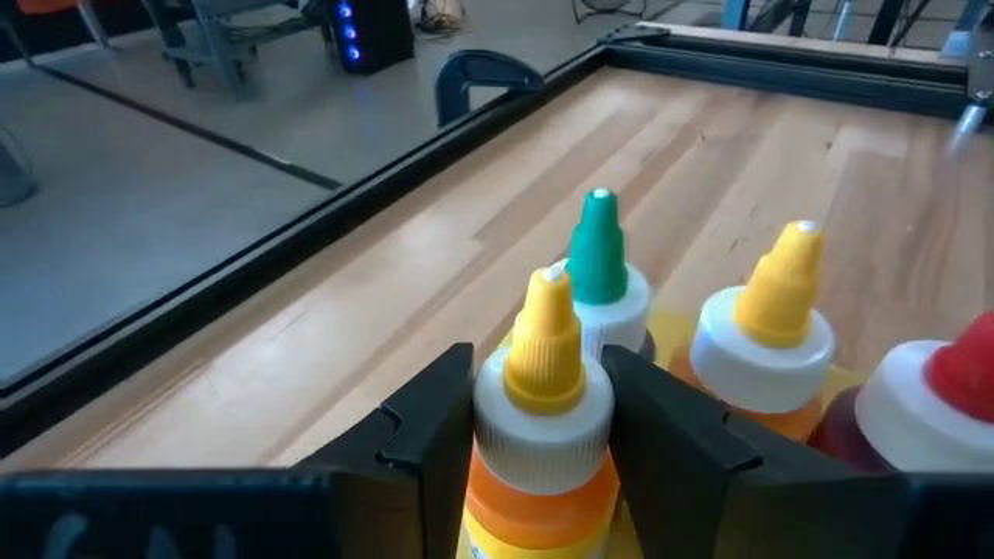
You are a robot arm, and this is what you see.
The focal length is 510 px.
lateral and vertical TCP move to the orange bottle at [536, 452]: 0.4 cm left and 0.1 cm down
the orange bottle at [536, 452] z-depth: 8.7 cm
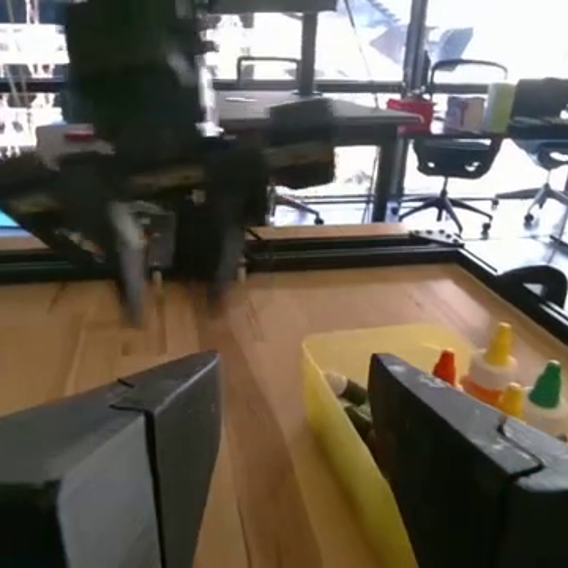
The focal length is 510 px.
lateral and vertical TCP move to the tray at [347, 426]: 4.7 cm right and 13.7 cm down
the tray at [347, 426] z-depth: 31.6 cm
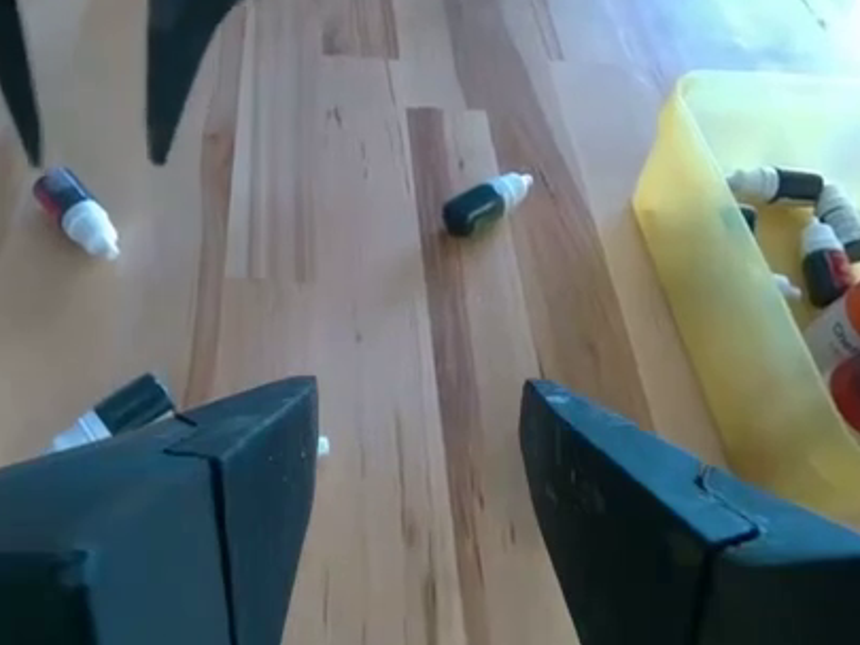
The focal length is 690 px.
the yellow tray at [733, 361] z-depth: 27.0 cm
